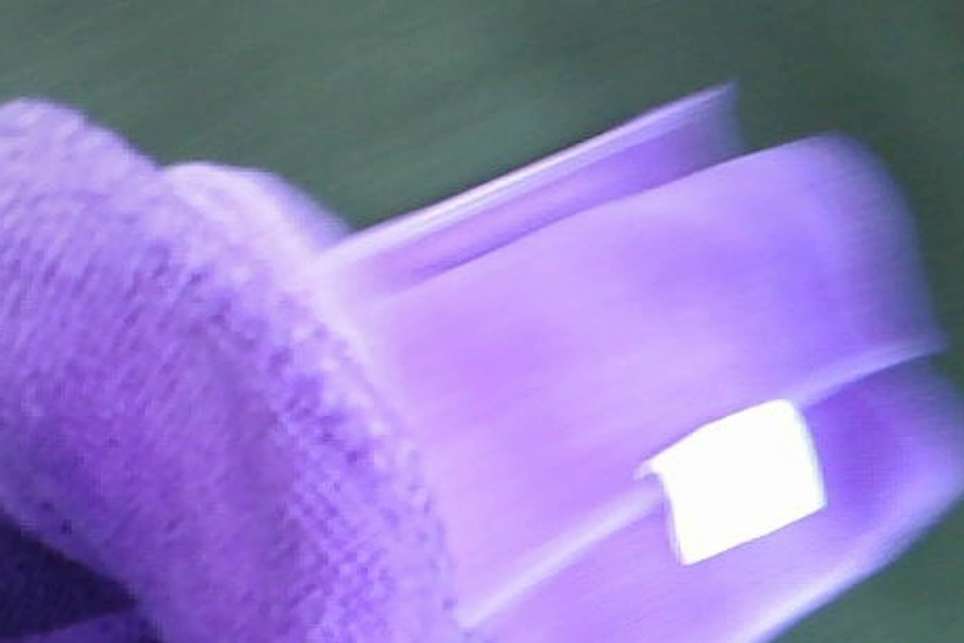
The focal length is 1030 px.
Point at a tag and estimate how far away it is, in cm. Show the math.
Position in the image: (744, 478)
Edge pixels: (714, 421), (760, 536)
Apparent size = √((760 - 714)² + (536 - 421)²) = 124 px
True size ≈ 3.1 cm
Depth = focal length × true size / apparent size = 1030 × 3.1 / 124 = 25.8 cm
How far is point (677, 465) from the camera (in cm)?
25.8
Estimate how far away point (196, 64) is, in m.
0.258
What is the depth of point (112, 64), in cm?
25.0
